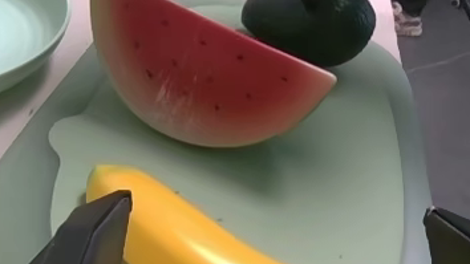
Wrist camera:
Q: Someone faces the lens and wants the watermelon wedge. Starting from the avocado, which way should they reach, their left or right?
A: right
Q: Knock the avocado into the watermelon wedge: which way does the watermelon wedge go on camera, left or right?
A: left
